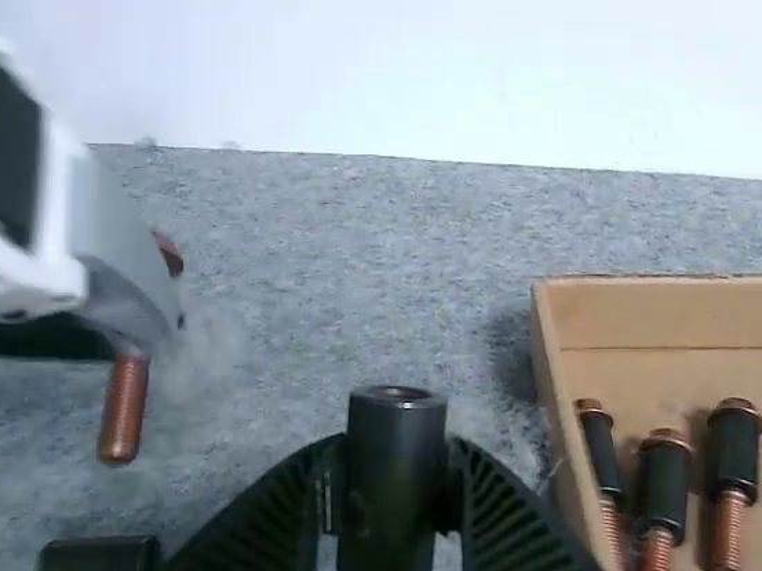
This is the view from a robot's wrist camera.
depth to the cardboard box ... 29.3cm
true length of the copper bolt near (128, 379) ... 2.7cm
